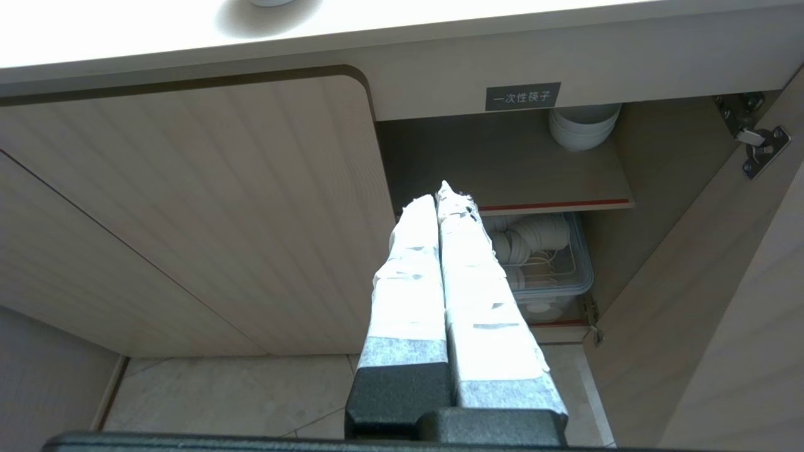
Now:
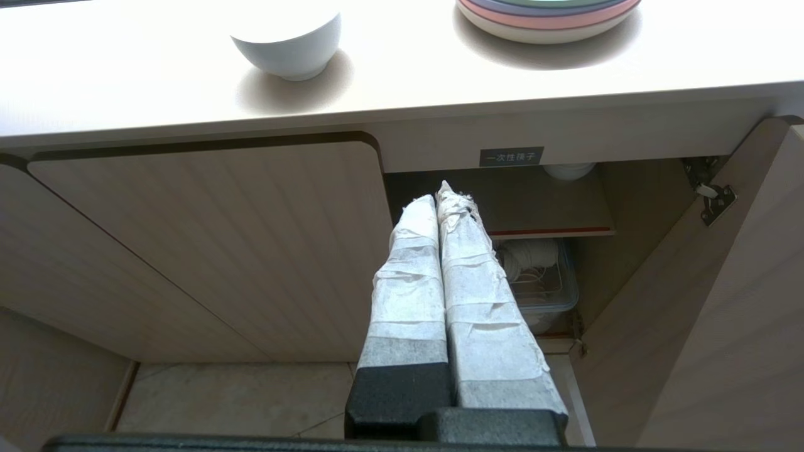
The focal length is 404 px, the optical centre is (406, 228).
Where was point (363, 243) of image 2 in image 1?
[356, 210]
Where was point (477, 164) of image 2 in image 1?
[483, 108]
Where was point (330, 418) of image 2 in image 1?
[328, 414]
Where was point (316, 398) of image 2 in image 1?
[314, 393]
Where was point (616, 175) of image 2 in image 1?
[635, 141]
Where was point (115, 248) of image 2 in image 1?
[82, 222]
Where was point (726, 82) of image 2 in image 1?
out of view
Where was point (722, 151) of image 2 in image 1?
[773, 84]
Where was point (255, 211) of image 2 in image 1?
[231, 172]
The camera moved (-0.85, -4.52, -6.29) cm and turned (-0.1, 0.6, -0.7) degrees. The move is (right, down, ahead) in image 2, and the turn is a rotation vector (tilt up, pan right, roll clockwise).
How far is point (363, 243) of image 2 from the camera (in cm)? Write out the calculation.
Same point in image 1: (356, 210)
Lens distortion: small
With the camera's turn undone = (356, 210) rotated by (0.1, -0.6, 0.7) degrees = (352, 209)
Shift in y = 209 - 243 = -34 px
Pixels from centre = 209 - 228 = -19 px
Depth = (focal length × move down - pixels from centre × move ahead) / shift = (404 × (-4.52) - (-19) × (-6.29)) / (-34) = (-1826.08 - 119.51) / (-34) = -1945.59 / (-34) = 57.2 cm
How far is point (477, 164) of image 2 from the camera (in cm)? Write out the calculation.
Same point in image 1: (483, 108)
Lens distortion: small
With the camera's turn undone = (483, 108) rotated by (0.1, -0.6, 0.7) degrees = (480, 108)
Shift in y = 108 - 164 = -56 px
Pixels from centre = 108 - 228 = -120 px
Depth = (focal length × move down - pixels from centre × move ahead) / shift = (404 × (-4.52) - (-120) × (-6.29)) / (-56) = (-1826.08 - 754.8) / (-56) = -2580.88 / (-56) = 46.1 cm
